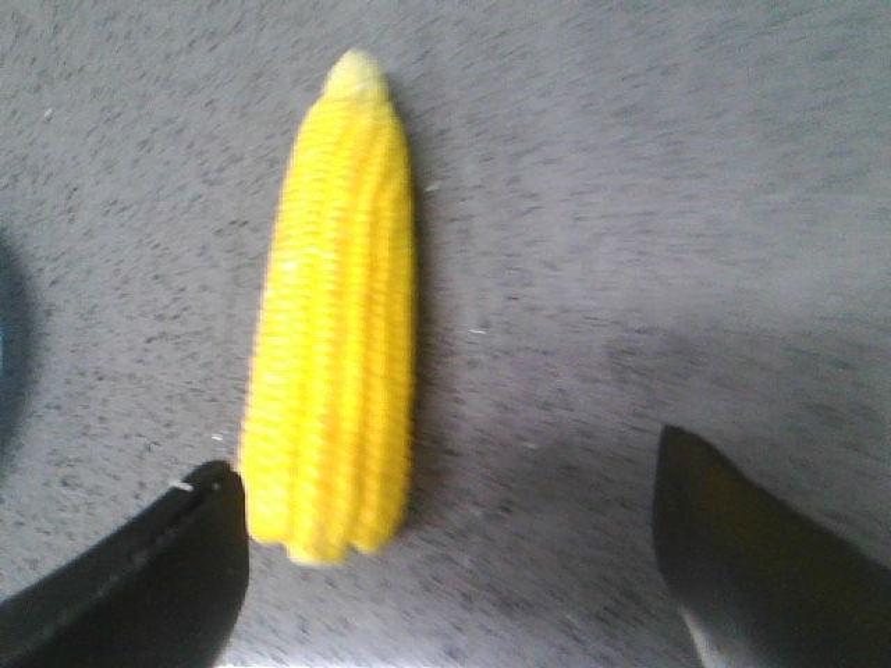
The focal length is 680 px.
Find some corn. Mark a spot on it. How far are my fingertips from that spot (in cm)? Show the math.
Where the fingertips would meet: at (458, 505), depth ≈ 11.7 cm
Corn: at (326, 430), depth ≈ 19.8 cm
Ahead = object depth - fingertip depth = 19.8 - 11.7 = 8.1 cm
Right of the fingertips ≈ -3.6 cm
Down from the fingertips ≈ 0.1 cm
Straight-line distance = √(ahead² + right² + down²) = √(8.1² + (-3.6)² + 0.1²) = 8.9 cm
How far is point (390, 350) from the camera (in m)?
0.217
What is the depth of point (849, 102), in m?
0.266
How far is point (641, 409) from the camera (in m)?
0.236
